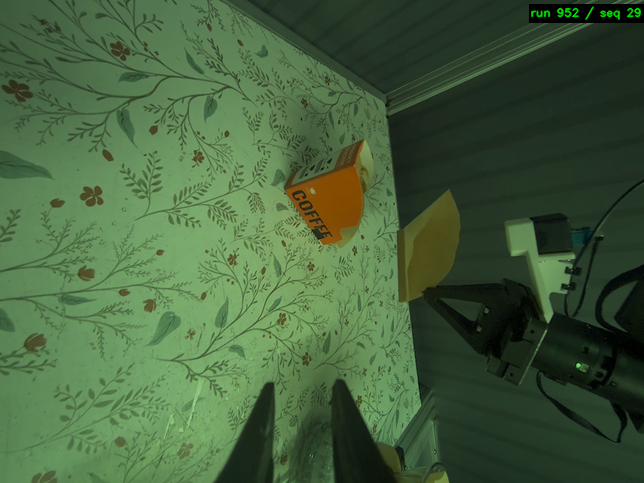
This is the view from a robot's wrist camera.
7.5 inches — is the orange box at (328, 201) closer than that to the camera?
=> No
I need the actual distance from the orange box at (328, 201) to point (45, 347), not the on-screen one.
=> 12.1 inches
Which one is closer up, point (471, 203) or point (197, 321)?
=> Point (197, 321)
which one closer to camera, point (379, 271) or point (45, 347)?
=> Point (45, 347)
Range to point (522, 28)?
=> 21.9 inches
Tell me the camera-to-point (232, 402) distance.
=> 11.7 inches
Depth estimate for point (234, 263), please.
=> 12.4 inches
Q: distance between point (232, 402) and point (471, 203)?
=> 24.6 inches
